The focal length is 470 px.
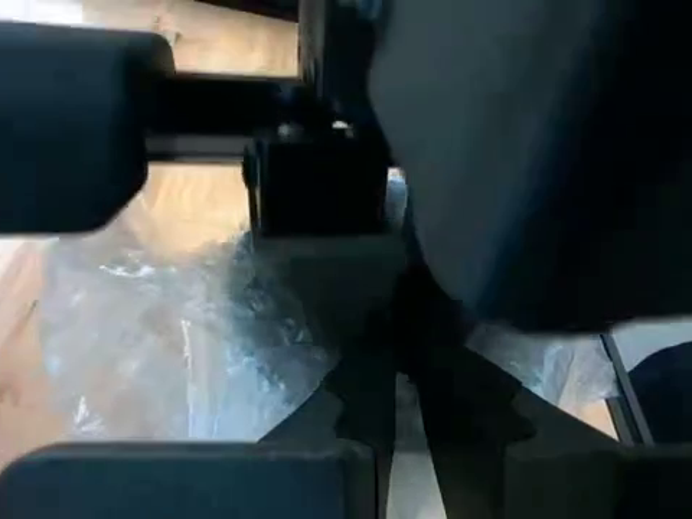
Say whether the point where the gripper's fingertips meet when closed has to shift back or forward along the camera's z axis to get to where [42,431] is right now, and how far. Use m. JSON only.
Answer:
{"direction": "forward", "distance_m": 0.079}

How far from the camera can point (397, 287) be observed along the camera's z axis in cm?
11.9

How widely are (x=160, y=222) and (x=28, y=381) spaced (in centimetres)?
10.1

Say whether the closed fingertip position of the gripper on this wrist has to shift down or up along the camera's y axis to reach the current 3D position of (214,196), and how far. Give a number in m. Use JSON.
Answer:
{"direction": "up", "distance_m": 0.058}

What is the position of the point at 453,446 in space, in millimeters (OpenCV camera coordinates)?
(18, 31, 76)

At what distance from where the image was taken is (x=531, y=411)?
64 millimetres

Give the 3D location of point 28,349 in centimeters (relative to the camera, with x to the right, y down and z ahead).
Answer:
(-13.8, 3.9, 20.6)

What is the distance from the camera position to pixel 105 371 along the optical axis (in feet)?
0.673

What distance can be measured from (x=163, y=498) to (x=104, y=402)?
190 millimetres

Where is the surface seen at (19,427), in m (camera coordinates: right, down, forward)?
(-0.129, 0.067, 0.187)

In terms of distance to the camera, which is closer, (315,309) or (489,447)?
(489,447)

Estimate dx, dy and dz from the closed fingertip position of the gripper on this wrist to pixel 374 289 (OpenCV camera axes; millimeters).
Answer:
(-7, -13, 14)

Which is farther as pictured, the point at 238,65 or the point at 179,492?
the point at 238,65

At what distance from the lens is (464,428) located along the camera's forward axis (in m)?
0.070

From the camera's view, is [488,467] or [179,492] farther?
[488,467]

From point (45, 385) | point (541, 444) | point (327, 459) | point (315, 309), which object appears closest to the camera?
point (327, 459)

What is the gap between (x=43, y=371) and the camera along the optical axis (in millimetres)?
202

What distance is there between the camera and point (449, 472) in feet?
0.257

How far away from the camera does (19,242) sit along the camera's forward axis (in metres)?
0.238

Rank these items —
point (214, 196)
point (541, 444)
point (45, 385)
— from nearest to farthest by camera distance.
point (541, 444) < point (45, 385) < point (214, 196)

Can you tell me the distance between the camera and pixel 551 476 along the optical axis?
4.5 cm

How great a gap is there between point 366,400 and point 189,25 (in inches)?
16.47

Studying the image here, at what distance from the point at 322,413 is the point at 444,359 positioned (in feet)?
0.096

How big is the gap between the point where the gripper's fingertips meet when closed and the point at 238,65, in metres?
0.334

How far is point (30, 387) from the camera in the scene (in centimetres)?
19.7

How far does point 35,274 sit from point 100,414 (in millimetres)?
81

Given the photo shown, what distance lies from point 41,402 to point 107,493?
7.70 inches
